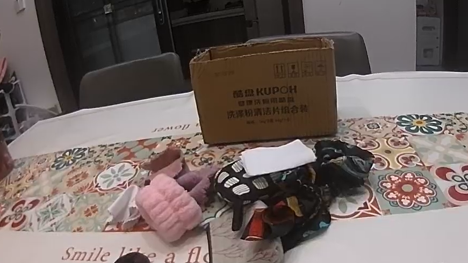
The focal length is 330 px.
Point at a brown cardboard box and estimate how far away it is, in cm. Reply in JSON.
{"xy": [256, 91], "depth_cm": 51.6}
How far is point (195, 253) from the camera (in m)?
0.354
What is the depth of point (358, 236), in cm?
35.2
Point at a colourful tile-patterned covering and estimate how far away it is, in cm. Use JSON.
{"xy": [432, 161], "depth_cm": 46.2}
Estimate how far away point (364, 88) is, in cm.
76.7
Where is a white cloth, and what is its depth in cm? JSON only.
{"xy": [265, 159], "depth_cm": 39.4}
